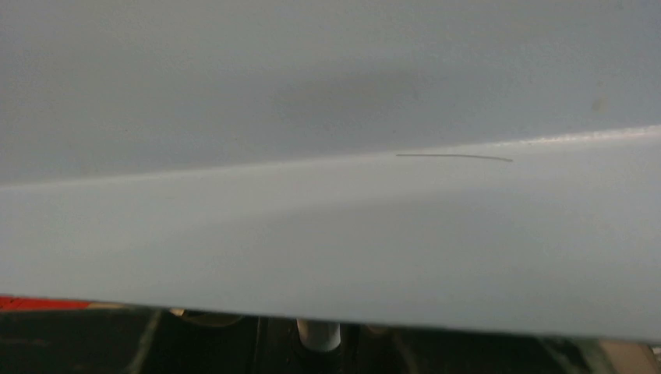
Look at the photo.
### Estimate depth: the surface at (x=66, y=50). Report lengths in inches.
2.6in

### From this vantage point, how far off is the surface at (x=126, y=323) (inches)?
1.3in

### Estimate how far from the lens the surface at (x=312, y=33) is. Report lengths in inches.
2.6in

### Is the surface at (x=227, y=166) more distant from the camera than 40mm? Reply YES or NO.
YES

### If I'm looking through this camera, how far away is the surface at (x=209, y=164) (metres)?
0.074m

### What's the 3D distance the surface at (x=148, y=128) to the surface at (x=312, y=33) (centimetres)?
4.0cm

